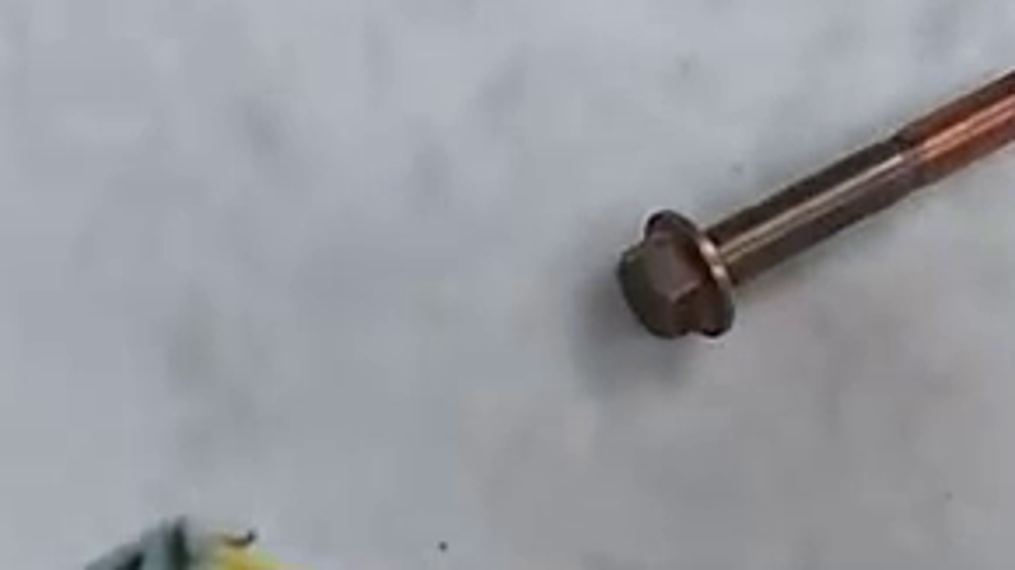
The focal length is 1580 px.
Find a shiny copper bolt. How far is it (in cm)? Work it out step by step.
Location: (684, 274)
Edges: (626, 298), (1006, 146)
Span in the image = √((1006 − 626)² + (298 − 146)²) = 409 px
Physical span ≈ 6.1 cm
Depth = focal length × physical span / span in the image = 1580 × 6.1 / 409 = 23.6 cm
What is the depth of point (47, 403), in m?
0.23
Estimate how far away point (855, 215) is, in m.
0.22
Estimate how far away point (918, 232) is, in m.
0.23
